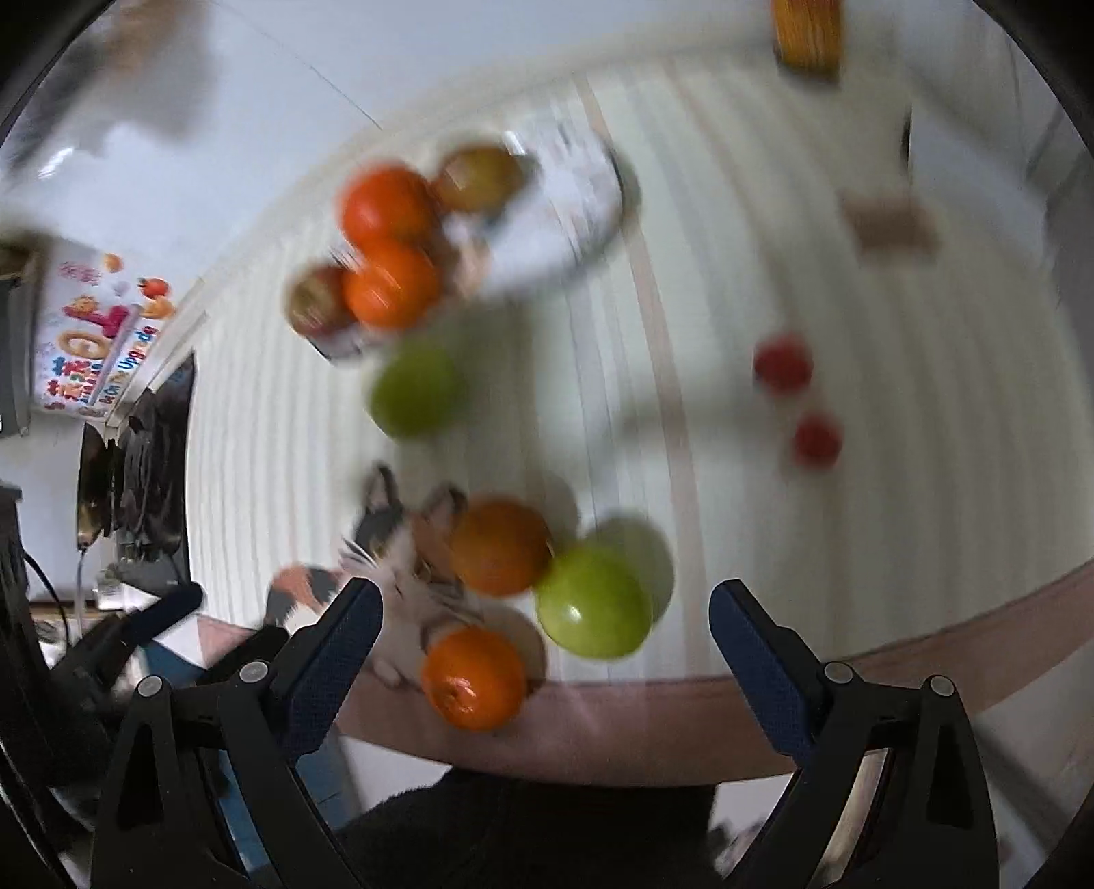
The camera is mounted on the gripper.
Taking depth into account, what's the distance between the patterned fruit bowl @ column 582, row 206 and the green apple @ column 414, row 390? (Unit: millimeters)
Answer: 166 millimetres
Does the green apple @ column 414, row 390 measure wider than 40 millimetres across? Reply YES or NO.
Answer: YES
Tell me how far into the scene the patterned fruit bowl @ column 582, row 206 sits, measured from the camera. (Unit: millimeters)
Answer: 248 millimetres
